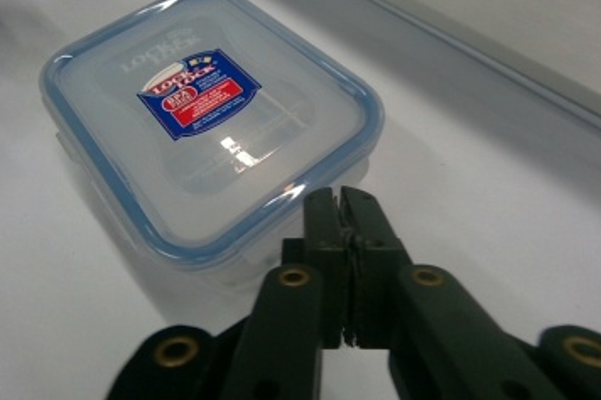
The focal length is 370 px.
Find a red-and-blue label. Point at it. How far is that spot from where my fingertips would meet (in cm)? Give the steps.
Where the fingertips would meet: at (333, 225), depth ≈ 11.2 cm
Red-and-blue label: at (208, 122), depth ≈ 12.6 cm
Forward = object depth − fingertip depth = 12.6 − 11.2 = 1.4 cm
Right of the fingertips ≈ -4.2 cm
Down from the fingertips ≈ -3.4 cm
Straight-line distance = √(forward² + right² + down²) = √(1.4² + (-4.2)² + (-3.4)²) = 5.6 cm
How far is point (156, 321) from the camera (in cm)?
14.6
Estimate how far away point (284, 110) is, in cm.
12.9
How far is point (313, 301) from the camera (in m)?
0.07
